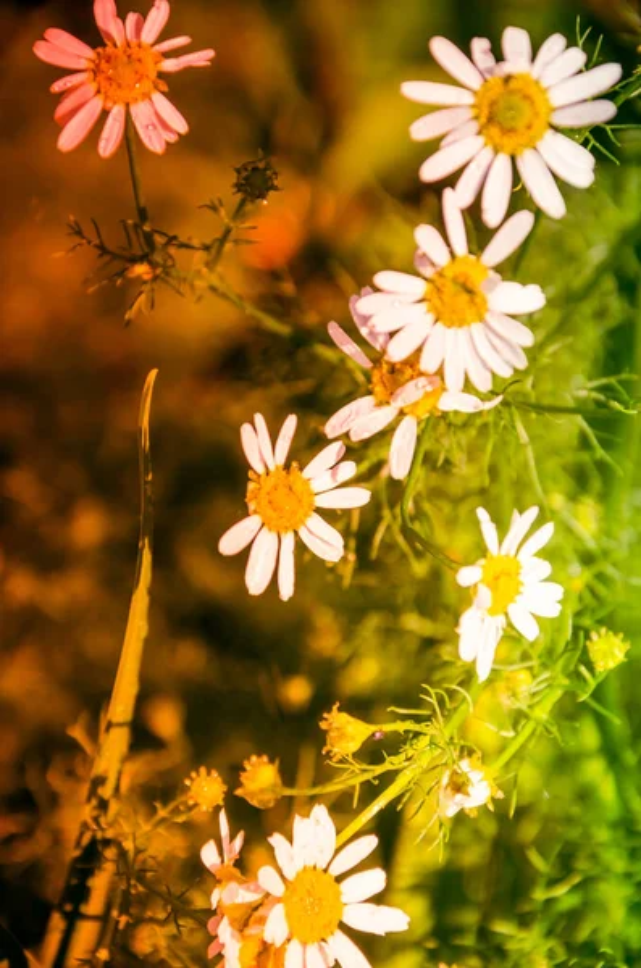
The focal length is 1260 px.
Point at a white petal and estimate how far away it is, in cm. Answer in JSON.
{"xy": [436, 94], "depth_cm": 16.0}
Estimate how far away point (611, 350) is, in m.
0.231
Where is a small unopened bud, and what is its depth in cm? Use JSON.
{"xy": [344, 733], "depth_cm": 17.3}
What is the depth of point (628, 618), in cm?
21.4
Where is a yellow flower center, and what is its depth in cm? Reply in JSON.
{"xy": [512, 113], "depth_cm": 16.1}
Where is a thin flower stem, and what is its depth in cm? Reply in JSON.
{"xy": [138, 186], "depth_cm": 17.2}
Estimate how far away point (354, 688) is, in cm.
23.2
